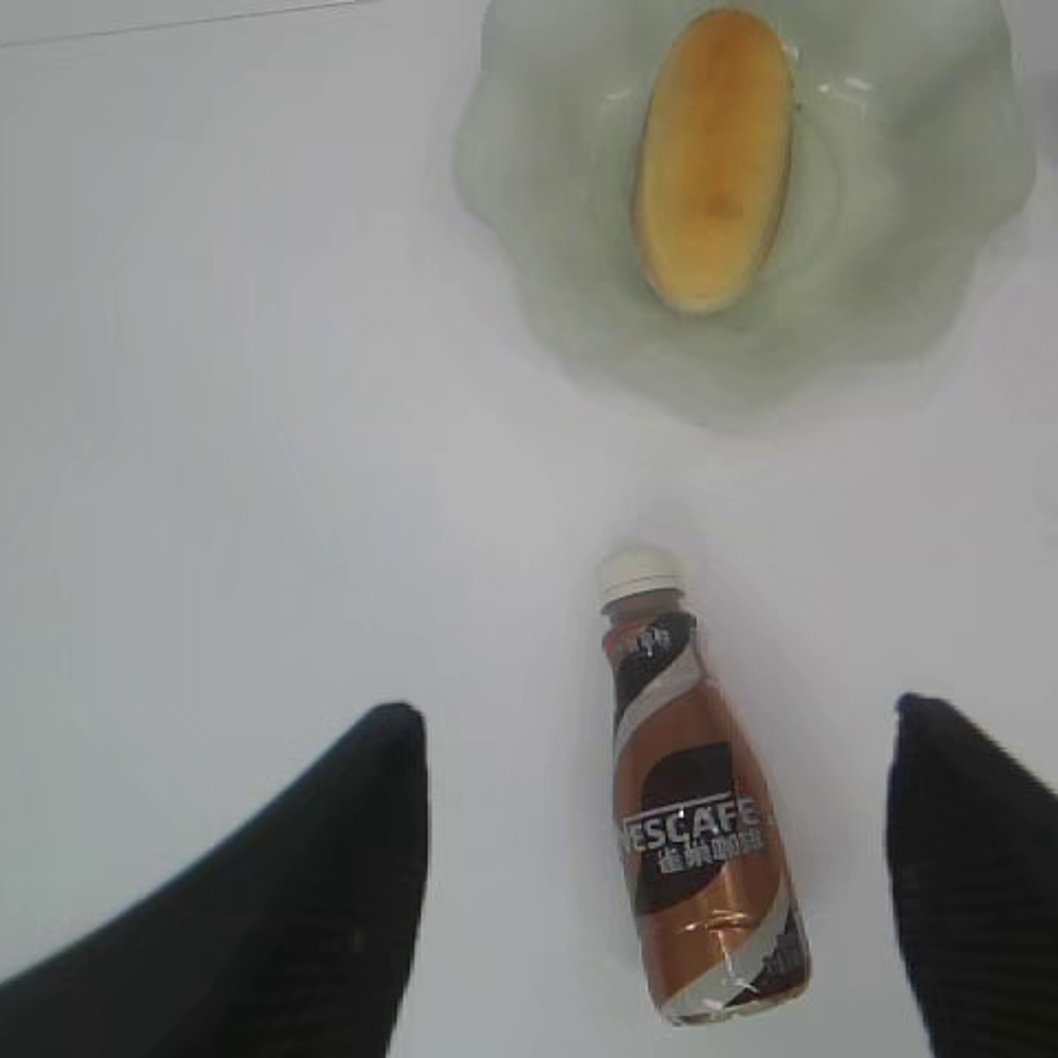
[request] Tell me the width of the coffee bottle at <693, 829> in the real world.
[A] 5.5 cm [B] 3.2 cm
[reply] A
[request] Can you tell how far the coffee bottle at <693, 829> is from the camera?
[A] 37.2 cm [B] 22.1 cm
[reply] A
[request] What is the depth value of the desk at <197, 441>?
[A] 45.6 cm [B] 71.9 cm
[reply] A
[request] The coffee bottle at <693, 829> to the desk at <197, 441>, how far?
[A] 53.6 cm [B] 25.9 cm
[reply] B
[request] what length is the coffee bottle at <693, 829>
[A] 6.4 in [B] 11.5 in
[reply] A
